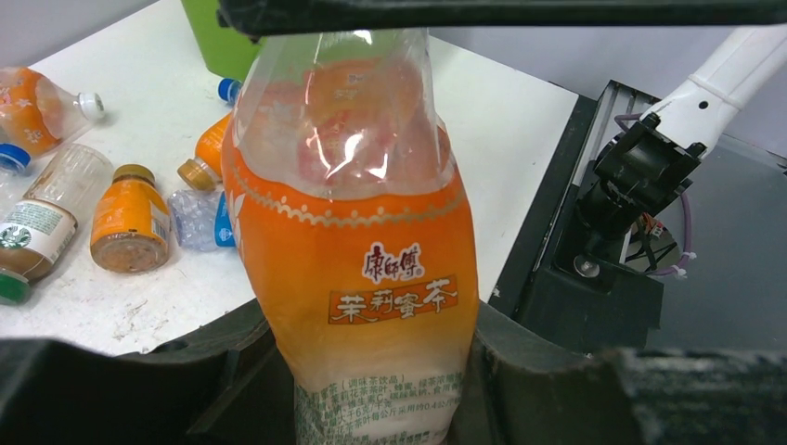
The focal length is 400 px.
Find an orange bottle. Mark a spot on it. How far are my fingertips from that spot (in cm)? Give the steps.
Where the fingertips would meet: at (377, 273), depth ≈ 14.9 cm
Orange bottle: at (45, 115), depth ≈ 45.4 cm
Forward = object depth − fingertip depth = 45.4 − 14.9 = 30.5 cm
Right of the fingertips ≈ -39.1 cm
Down from the fingertips ≈ -14.5 cm
Straight-line distance = √(forward² + right² + down²) = √(30.5² + (-39.1)² + (-14.5)²) = 51.7 cm
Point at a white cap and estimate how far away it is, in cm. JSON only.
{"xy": [91, 106], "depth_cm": 48.4}
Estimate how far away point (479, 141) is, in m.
0.56
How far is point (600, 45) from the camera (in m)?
0.64
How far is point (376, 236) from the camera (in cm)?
6.7
